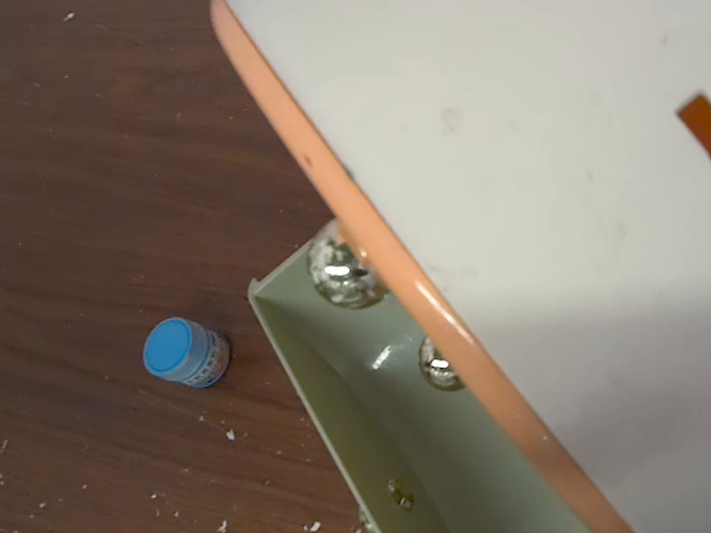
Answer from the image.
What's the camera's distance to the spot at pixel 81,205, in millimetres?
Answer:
Approx. 598 mm.
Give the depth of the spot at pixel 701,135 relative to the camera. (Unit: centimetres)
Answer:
Approx. 11.6 cm.
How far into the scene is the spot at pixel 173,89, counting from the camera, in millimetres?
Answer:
Approx. 603 mm.
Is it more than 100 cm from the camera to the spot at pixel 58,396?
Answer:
No.
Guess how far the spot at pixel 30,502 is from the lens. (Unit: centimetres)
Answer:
Approx. 50.6 cm.
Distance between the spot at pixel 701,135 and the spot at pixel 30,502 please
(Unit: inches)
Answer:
Approx. 19.6 in.
